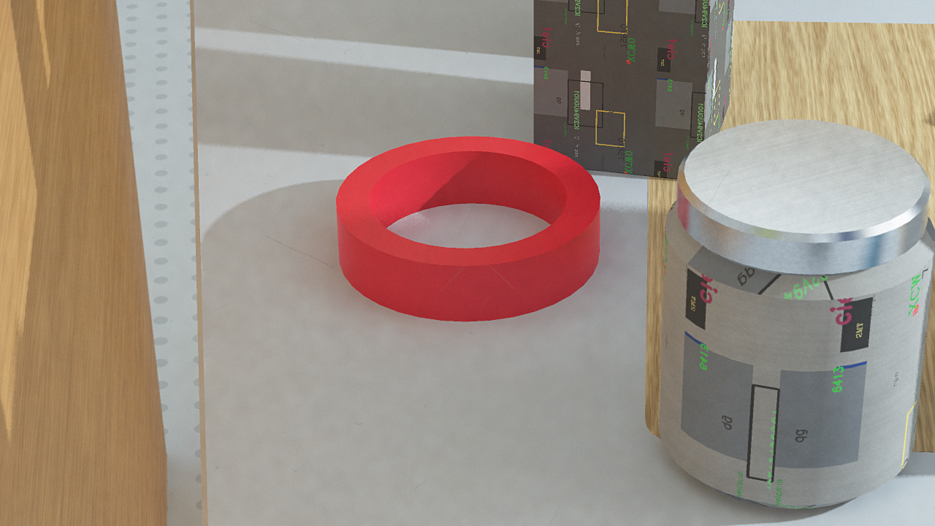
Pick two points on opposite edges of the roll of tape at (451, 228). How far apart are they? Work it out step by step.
Actual size ≈ 9.9 cm
Opposite edges: (337, 234), (600, 222)
Size in the image = √((600 - 337)² + (234 - 222)²) = 263 px
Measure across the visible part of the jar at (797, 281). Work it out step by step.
Actual size ≈ 12.6 cm
Opposite edges: (790, 508), (803, 120)
Size in the image = √((803 - 790)² + (508 - 120)²) = 388 px
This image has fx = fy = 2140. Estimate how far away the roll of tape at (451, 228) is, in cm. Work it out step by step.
Distance from the camera = focal length · actual size / size in the image = 2140 · 9.9 / 263 = 80.6 cm
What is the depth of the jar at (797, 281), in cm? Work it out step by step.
Distance from the camera = focal length · actual size / size in the image = 2140 · 12.6 / 388 = 69.5 cm
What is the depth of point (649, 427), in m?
0.731
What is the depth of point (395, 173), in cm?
84.4
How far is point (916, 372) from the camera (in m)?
0.682
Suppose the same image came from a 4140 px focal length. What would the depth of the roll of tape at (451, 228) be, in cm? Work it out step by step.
Distance from the camera = focal length · actual size / size in the image = 4140 · 9.9 / 263 = 155.8 cm
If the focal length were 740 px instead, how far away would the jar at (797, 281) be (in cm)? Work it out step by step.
Distance from the camera = focal length · actual size / size in the image = 740 · 12.6 / 388 = 24.0 cm
